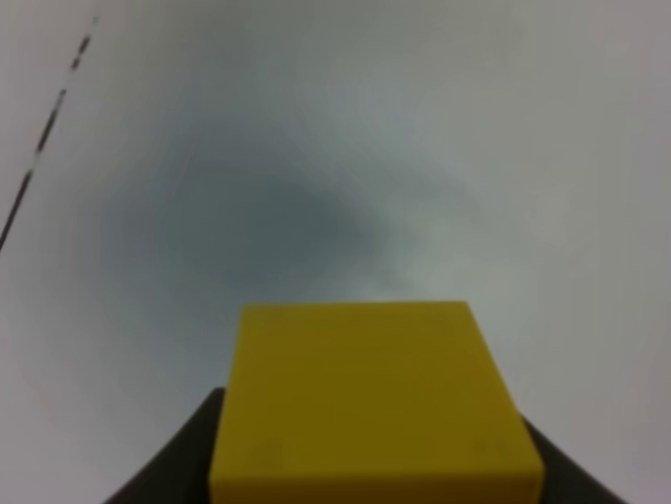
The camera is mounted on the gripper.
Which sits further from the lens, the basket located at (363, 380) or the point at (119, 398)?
no basket in view
